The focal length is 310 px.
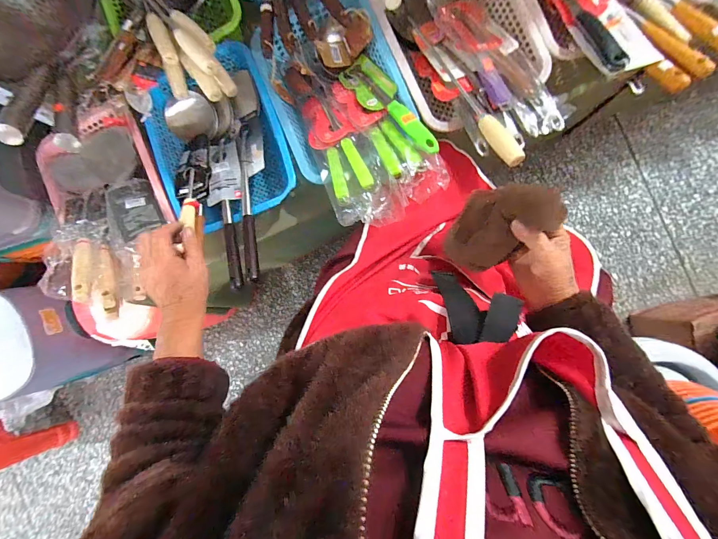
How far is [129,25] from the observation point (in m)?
0.543

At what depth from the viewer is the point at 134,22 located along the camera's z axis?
1.817ft

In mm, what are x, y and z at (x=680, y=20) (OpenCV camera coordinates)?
(474, -366, 462)

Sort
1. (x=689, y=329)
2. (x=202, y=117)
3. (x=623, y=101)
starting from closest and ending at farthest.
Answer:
(x=202, y=117)
(x=689, y=329)
(x=623, y=101)

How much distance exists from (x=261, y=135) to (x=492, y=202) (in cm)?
46.8

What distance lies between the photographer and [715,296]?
31.62 inches

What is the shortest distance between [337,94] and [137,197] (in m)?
0.423

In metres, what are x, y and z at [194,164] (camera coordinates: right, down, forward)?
(-0.310, -0.197, 0.589)

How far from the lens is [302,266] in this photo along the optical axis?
1.098 metres

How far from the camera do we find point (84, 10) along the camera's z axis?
0.642 m

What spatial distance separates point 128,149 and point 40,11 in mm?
366

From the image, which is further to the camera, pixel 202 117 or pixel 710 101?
pixel 710 101

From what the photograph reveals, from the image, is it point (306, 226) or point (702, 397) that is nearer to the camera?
point (702, 397)

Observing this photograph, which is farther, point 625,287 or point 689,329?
point 625,287

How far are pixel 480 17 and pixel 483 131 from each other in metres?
0.268

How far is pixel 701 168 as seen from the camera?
930mm

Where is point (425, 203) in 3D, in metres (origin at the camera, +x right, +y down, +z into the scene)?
(0.104, -0.103, 0.488)

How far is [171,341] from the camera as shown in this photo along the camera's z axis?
0.381m

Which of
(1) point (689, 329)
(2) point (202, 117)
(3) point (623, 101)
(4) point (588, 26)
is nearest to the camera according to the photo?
(4) point (588, 26)

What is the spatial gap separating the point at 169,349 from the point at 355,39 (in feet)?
1.946

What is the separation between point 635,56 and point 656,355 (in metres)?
0.690

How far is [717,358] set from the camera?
0.745 metres

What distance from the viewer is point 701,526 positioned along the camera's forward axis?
5.92 inches
